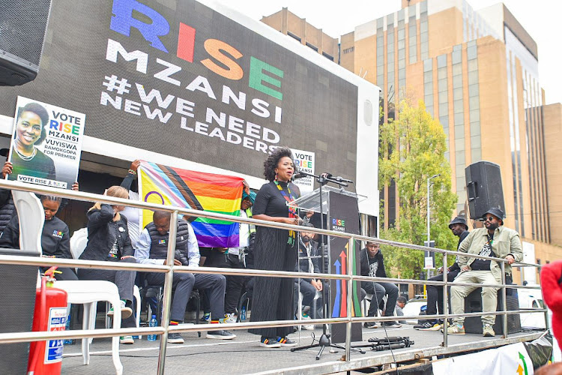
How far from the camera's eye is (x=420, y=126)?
26.0 meters

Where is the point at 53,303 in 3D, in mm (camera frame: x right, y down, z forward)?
(-1321, 673, 2660)

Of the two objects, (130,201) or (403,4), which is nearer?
(130,201)

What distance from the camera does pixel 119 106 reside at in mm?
7496

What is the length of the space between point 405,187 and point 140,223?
21056mm

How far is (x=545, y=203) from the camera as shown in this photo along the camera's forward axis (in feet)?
180

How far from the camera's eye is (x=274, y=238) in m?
4.16

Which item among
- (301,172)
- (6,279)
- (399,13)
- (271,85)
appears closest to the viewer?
(6,279)

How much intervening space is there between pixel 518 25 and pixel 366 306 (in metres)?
65.7

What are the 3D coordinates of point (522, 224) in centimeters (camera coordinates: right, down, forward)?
(2317, 356, 4391)

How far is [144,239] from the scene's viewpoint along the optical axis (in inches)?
199

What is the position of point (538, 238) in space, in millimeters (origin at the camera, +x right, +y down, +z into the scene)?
(27842, 5471, 49531)

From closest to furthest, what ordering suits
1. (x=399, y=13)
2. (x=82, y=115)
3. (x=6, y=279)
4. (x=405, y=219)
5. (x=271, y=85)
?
1. (x=6, y=279)
2. (x=82, y=115)
3. (x=271, y=85)
4. (x=405, y=219)
5. (x=399, y=13)

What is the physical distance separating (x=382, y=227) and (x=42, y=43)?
35.1 m

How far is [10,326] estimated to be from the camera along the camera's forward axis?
7.28ft

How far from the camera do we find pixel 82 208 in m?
7.69

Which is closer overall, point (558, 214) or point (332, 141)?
point (332, 141)

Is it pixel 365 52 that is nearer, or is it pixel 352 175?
pixel 352 175

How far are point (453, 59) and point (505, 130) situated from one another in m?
8.84

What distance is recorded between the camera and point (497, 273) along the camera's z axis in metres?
6.21

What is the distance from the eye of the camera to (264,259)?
4.15 meters

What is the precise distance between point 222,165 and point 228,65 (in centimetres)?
212

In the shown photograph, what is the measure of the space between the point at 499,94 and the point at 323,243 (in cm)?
4189
